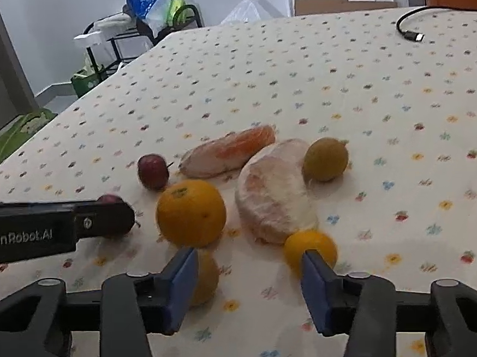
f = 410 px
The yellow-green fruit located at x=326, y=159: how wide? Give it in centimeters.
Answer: Roughly 2.6 centimeters.
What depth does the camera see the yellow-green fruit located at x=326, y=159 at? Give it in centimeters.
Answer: Looks like 23.8 centimeters.
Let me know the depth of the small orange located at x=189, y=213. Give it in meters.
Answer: Approximately 0.208 meters.
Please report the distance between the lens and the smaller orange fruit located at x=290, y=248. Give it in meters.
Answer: 0.189 meters, roughly.
